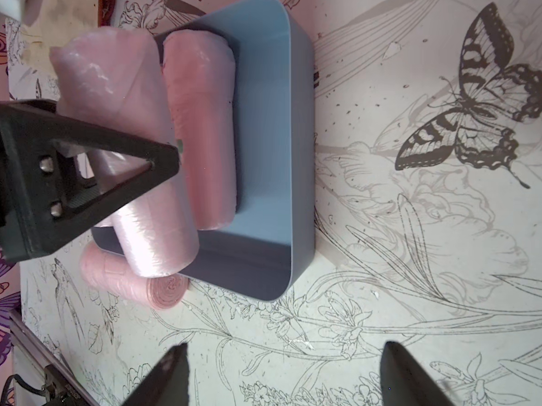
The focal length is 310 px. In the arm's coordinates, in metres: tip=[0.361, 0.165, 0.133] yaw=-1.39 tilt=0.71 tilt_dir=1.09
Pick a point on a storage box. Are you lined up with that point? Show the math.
Storage box: at (296, 156)
Going straight down, the gripper lands at: (397, 265)
Offset right in the picture ≈ -0.055 m
Offset up in the picture ≈ 0.065 m
Picture right, in the arm's axes = (cos(yaw), sin(yaw)) = (cos(-1.39), sin(-1.39)) = (0.180, -0.984)
Picture up, in the arm's axes = (-sin(yaw), cos(yaw)) = (0.984, 0.180)
Move = offset right × picture right + offset up × picture up = -0.055 × (0.180, -0.984) + 0.065 × (0.984, 0.180) = (0.054, 0.066) m
Goal = tip + move = (0.361, 0.165) + (0.054, 0.066) = (0.415, 0.231) m
Length of the move = √(0.054² + 0.066²) = 0.085 m
Lined up (within 0.02 m)? 0.085 ≥ 0.02, so no
